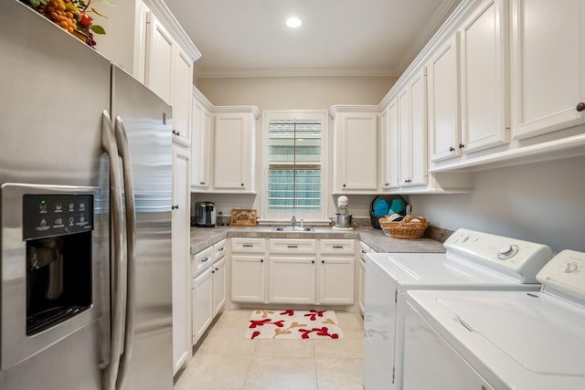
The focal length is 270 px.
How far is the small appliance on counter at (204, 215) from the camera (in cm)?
314.8
